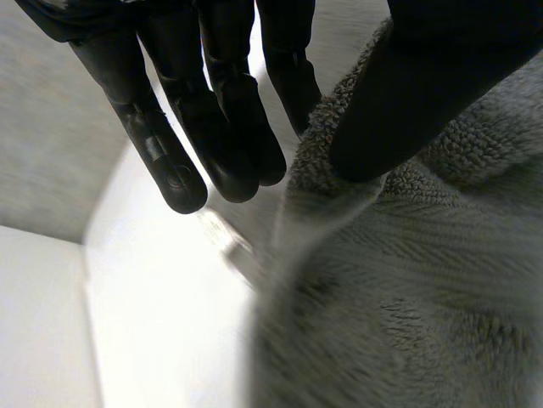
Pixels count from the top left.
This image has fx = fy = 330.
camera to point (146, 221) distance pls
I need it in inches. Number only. 17.9
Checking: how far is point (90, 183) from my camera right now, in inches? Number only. 25.8
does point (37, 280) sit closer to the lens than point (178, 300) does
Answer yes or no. no
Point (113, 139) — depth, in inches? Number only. 25.5
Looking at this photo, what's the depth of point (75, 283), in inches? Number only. 21.3
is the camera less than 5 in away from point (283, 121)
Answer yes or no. no
